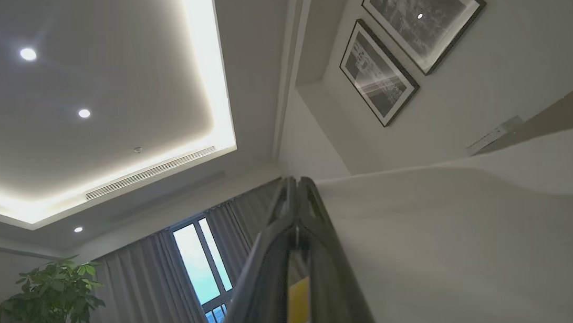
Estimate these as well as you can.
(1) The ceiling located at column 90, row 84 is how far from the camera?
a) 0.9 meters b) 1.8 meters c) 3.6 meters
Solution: b
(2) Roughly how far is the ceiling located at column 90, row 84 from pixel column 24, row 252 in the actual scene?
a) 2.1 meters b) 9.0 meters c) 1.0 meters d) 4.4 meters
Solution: a
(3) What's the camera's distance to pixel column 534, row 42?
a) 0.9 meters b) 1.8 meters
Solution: a
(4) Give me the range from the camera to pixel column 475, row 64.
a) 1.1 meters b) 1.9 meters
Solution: a
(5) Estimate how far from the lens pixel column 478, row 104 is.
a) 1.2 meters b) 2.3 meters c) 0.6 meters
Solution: a
